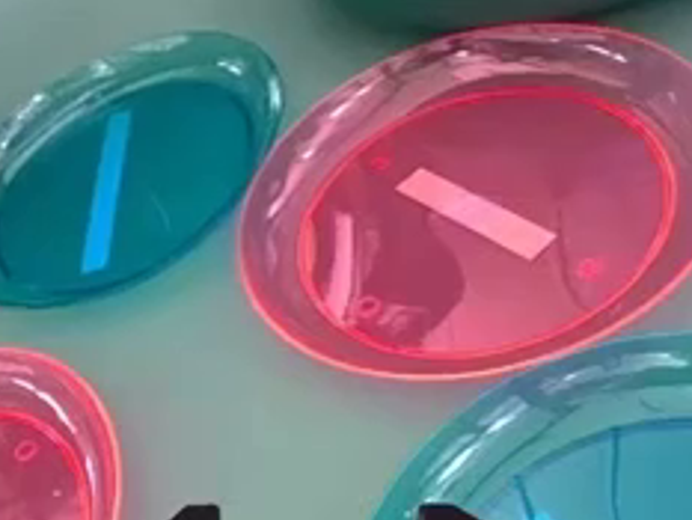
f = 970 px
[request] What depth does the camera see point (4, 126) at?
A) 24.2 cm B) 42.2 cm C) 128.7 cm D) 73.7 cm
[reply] B
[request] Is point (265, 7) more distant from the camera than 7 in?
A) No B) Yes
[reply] B
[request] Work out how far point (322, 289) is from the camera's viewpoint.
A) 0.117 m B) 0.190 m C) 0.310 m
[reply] C
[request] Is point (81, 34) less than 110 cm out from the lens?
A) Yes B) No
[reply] A
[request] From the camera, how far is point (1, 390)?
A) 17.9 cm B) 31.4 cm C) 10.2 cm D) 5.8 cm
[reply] B
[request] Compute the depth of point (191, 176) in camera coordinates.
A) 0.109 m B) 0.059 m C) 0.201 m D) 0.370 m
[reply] D
